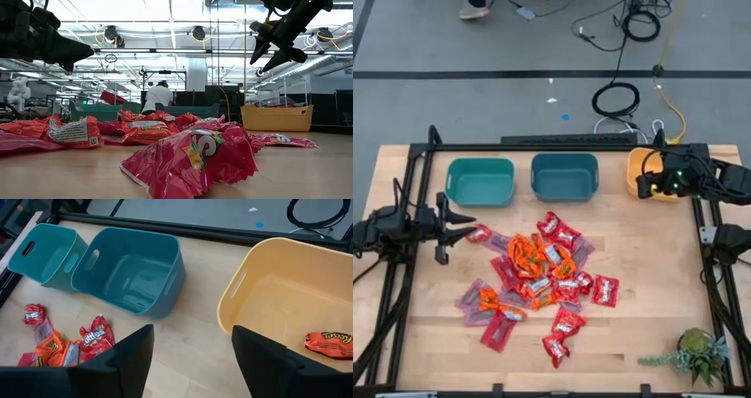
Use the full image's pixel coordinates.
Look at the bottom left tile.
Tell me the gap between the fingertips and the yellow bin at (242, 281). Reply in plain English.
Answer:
Straight-line range from the fingertips to the yellow bin at (242, 281): 17.2 centimeters.
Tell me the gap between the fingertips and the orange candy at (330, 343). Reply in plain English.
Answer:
Straight-line range from the fingertips to the orange candy at (330, 343): 19.6 centimeters.
